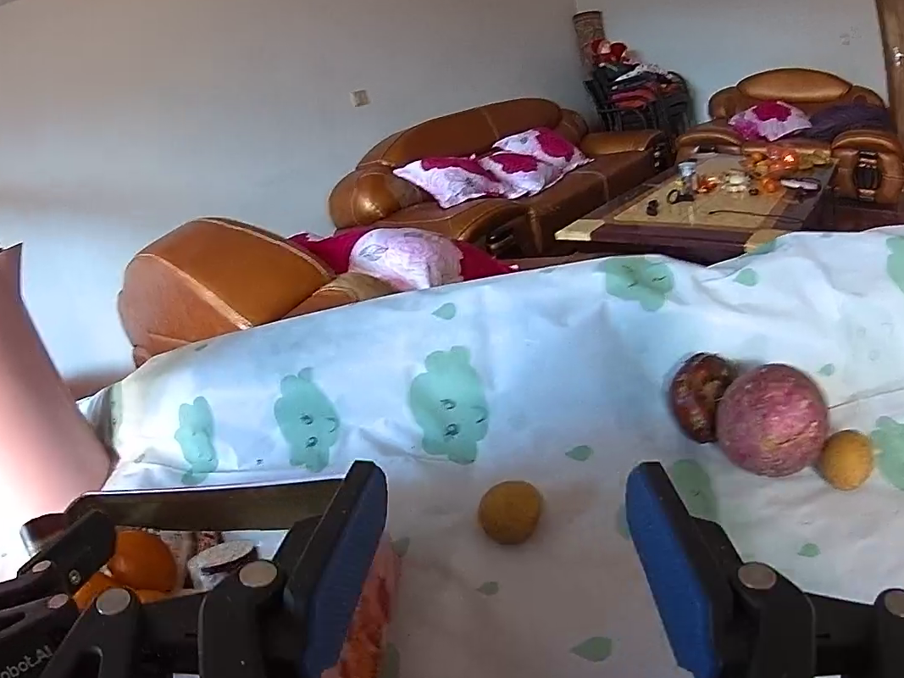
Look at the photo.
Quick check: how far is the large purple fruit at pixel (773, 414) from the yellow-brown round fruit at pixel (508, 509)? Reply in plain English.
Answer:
The yellow-brown round fruit at pixel (508, 509) lies at a distance from the large purple fruit at pixel (773, 414) of about 11.3 centimeters.
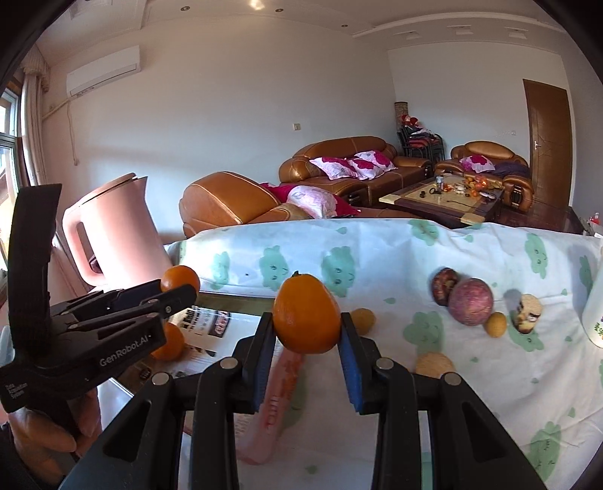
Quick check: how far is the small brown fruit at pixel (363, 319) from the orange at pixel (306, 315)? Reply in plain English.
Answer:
The orange at pixel (306, 315) lies at a distance from the small brown fruit at pixel (363, 319) of about 12.9 centimeters.
